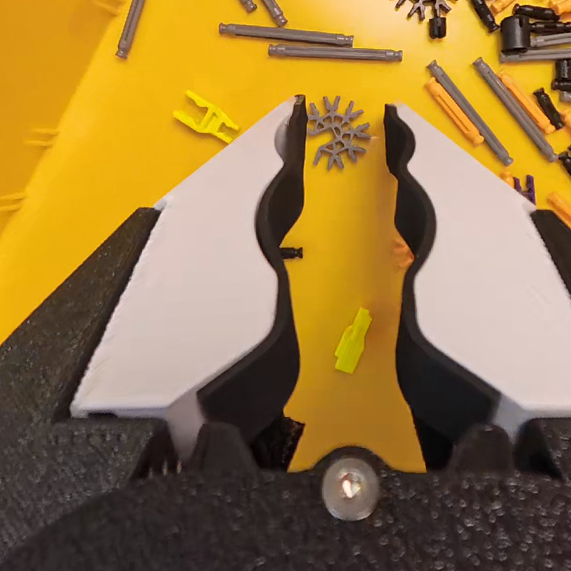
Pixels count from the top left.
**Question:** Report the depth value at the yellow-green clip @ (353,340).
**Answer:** 6.7 inches

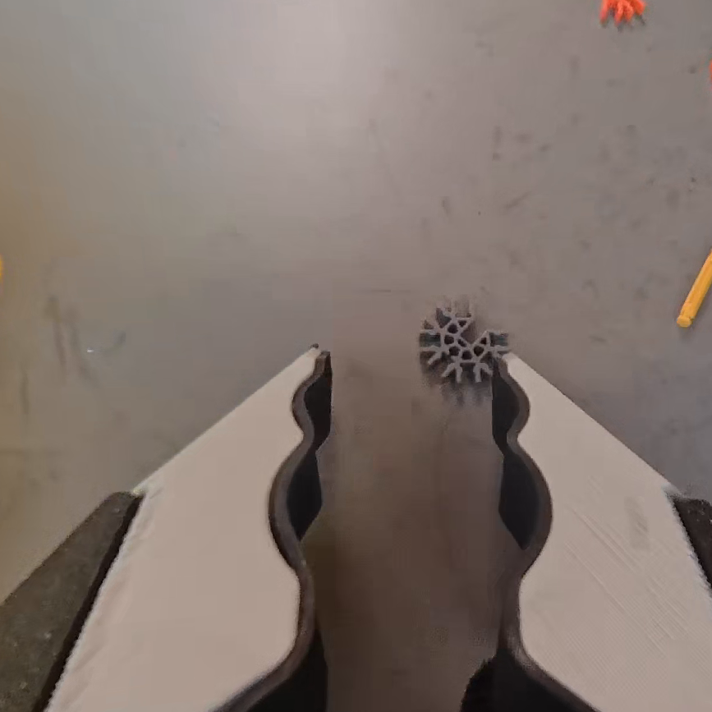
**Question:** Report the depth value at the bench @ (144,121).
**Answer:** 7.7 inches

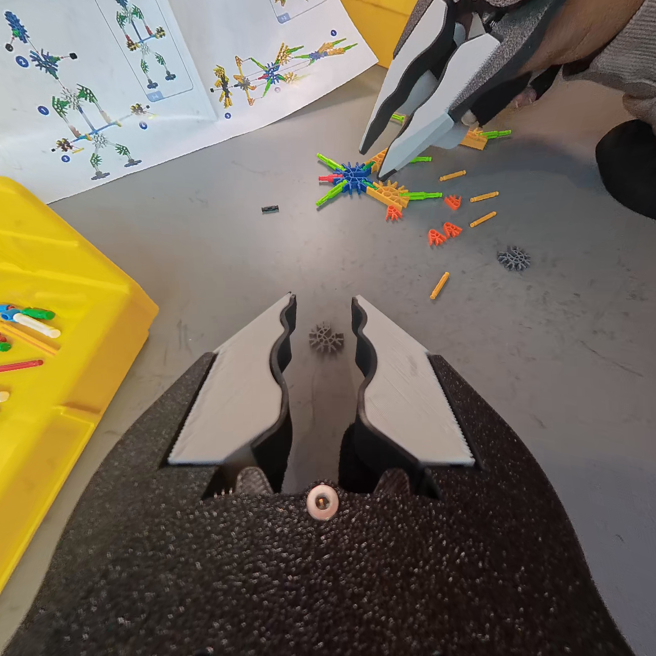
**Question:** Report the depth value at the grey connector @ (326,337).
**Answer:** 7.1 inches

